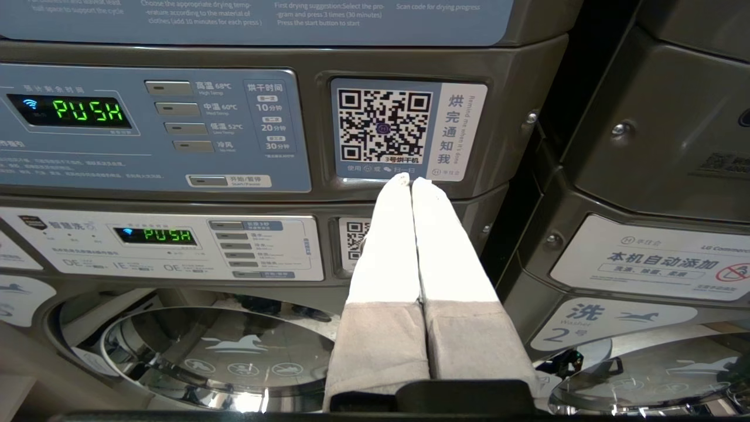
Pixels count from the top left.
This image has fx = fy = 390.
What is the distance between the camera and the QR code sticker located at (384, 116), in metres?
Approx. 0.256 m

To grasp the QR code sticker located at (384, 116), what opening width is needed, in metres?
Approx. 0.061 m

